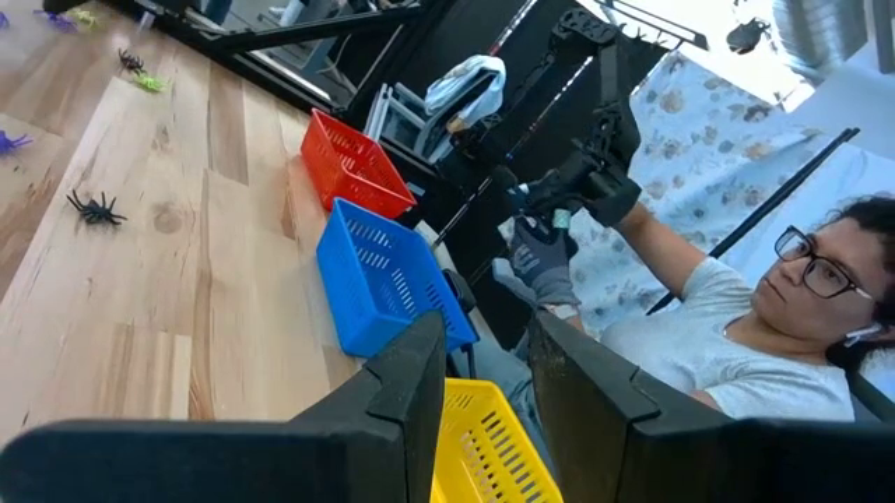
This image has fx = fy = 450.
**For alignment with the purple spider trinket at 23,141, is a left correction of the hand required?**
Yes

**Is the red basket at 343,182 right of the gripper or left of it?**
Left!

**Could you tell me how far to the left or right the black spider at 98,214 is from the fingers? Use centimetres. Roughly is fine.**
It comes to 25 centimetres to the left.

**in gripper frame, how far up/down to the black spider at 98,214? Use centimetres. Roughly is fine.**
Move 2 centimetres down.

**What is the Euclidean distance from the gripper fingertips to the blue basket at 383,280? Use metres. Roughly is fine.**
Around 0.38 metres to the blue basket at 383,280.

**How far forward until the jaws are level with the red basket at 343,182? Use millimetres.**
Approx. 406 millimetres.

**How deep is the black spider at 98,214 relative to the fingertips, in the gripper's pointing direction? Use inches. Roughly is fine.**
I'd say 8 inches.

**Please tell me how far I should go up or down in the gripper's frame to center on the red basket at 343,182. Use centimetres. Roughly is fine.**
Move the gripper 4 centimetres down.

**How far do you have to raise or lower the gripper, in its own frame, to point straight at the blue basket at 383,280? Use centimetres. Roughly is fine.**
Move 13 centimetres down.

